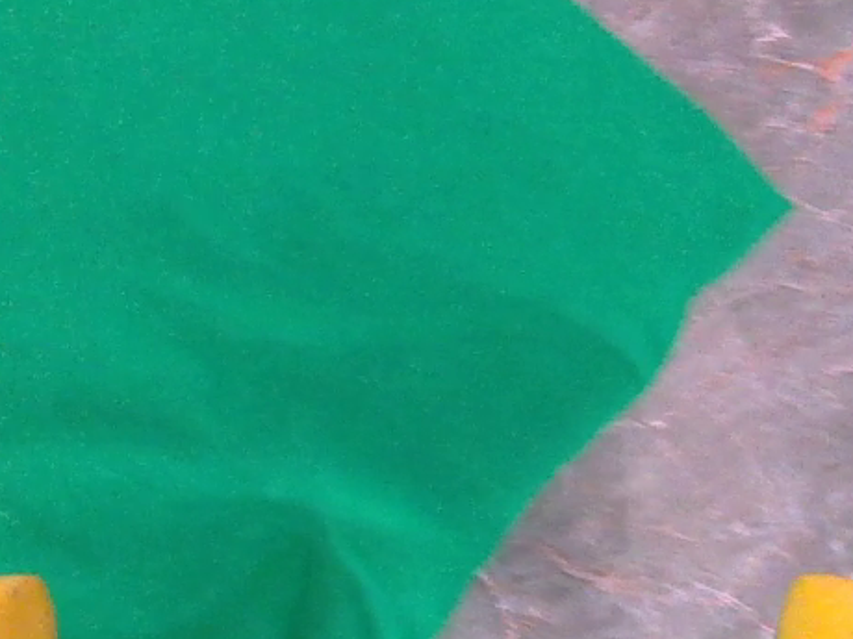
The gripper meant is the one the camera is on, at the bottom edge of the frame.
Input: Is the fingertip distance to the green cloth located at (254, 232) shorter than 30 cm? Answer in JSON.
Output: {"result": true}
